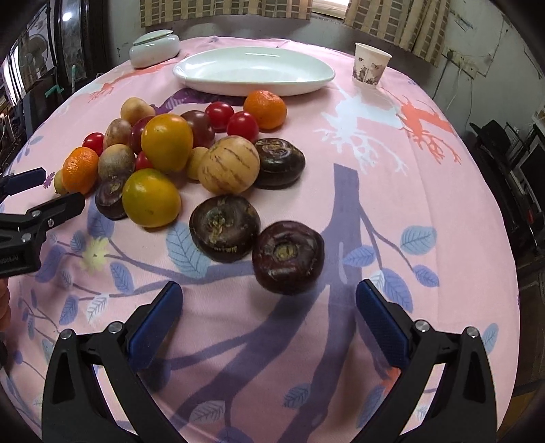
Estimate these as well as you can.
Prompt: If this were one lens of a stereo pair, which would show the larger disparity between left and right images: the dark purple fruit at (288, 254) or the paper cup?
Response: the dark purple fruit

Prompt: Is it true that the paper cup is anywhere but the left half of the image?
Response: yes

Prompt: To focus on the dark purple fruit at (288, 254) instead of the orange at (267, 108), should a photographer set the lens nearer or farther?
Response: nearer

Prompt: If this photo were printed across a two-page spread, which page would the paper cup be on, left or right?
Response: right

